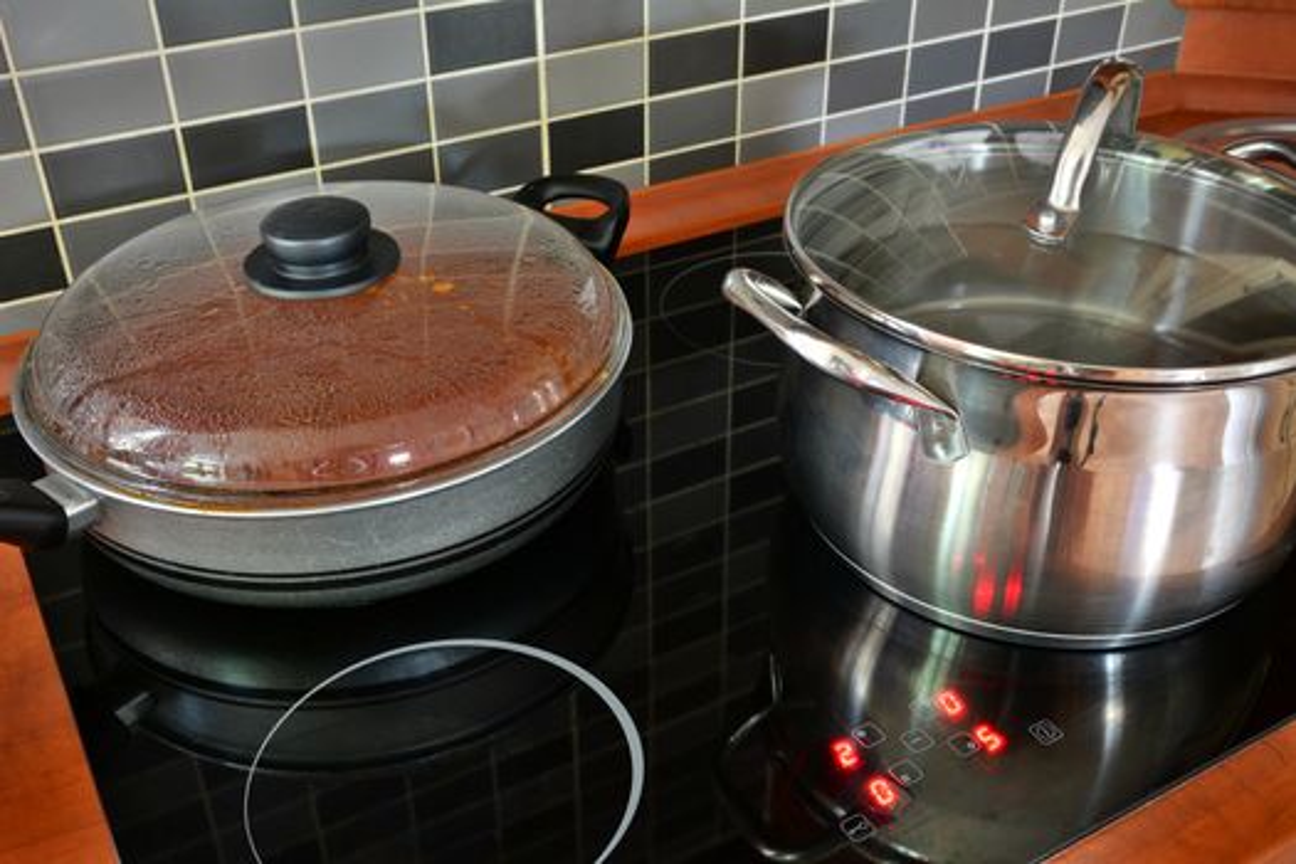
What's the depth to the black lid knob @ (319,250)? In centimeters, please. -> 89.9 centimeters
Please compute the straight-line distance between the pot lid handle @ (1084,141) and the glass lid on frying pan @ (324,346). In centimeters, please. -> 34.7 centimeters
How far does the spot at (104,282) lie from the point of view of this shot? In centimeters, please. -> 92.8 centimeters
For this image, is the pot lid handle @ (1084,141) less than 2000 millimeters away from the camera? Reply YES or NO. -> YES
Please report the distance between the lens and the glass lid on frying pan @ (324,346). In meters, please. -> 0.880 meters
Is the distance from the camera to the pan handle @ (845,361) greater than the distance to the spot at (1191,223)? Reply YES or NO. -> NO
